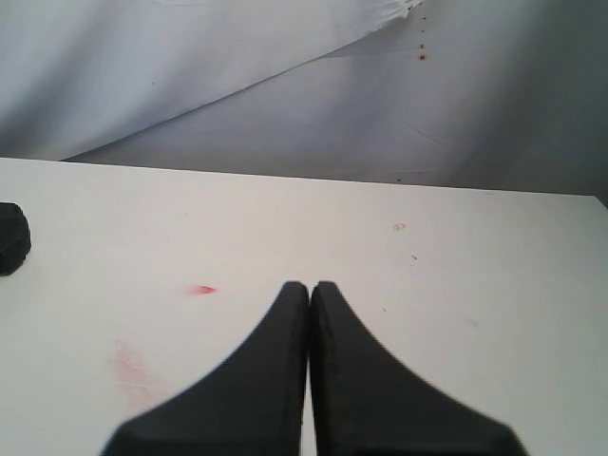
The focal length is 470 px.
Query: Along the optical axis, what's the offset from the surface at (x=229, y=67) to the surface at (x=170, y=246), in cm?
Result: -37.7
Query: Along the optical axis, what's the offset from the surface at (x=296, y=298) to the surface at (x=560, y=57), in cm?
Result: 77.7
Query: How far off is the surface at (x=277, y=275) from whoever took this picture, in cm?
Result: 49.6
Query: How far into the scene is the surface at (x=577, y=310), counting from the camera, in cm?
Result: 45.7
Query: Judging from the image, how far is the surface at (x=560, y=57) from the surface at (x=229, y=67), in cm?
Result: 62.5
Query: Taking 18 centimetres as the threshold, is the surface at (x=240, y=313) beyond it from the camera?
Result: Yes
